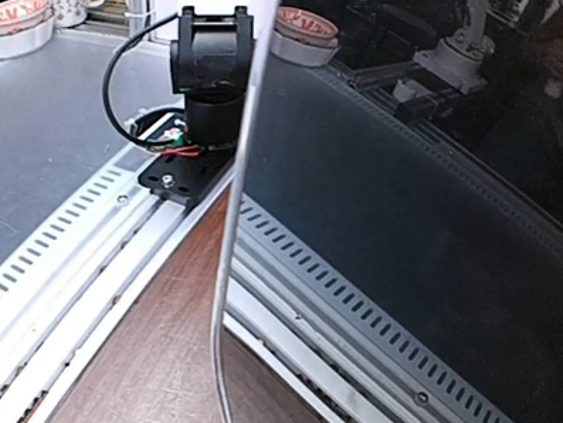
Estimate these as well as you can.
depth to the spot at pixel (102, 385) (inches) ... 12.1
the spot at pixel (67, 107) depth estimate (inches) ... 22.1
less depth (the spot at pixel (152, 251) vs the spot at pixel (136, 9)) ... spot at pixel (152, 251)
the spot at pixel (204, 200) depth value (inches) ... 18.0
more distant of the spot at pixel (135, 230) / the spot at pixel (20, 406) ... spot at pixel (135, 230)
